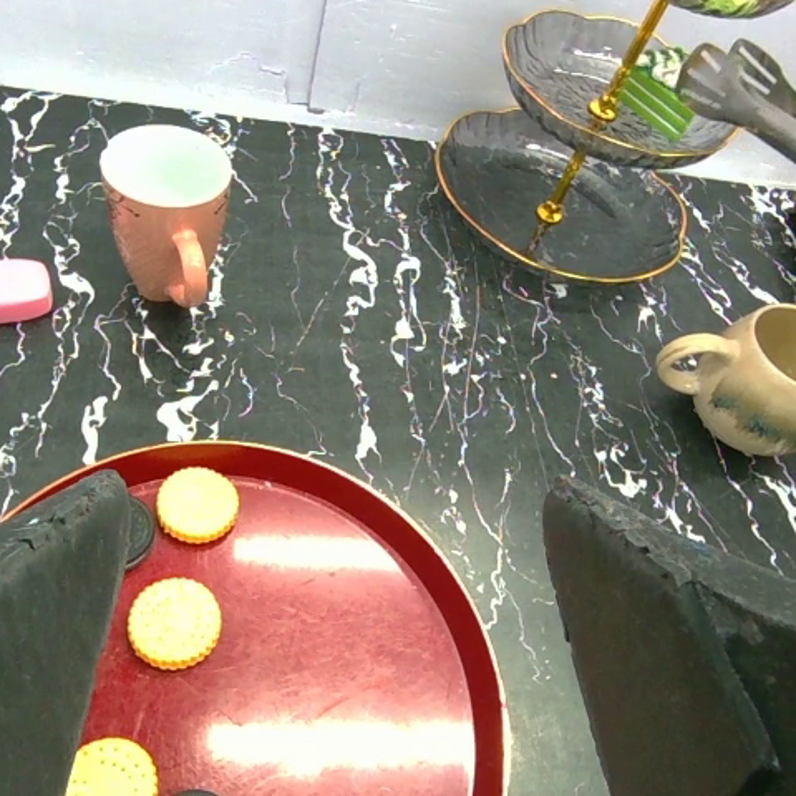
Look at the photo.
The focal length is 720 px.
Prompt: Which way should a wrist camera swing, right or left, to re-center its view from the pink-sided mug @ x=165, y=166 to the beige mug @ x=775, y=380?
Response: Right

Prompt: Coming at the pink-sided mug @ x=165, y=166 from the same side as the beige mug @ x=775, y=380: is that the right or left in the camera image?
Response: Right

